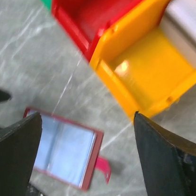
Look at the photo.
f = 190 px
In which lateral direction, left or right, does the card holder at pixel 65,154 sit relative to the gripper? Tell me briefly. -> It's left for the card holder at pixel 65,154.
How far ahead of the fingertips is the card holder at pixel 65,154, measured along the gripper's pointing direction? Tell me briefly. -> Around 0.044 meters forward.
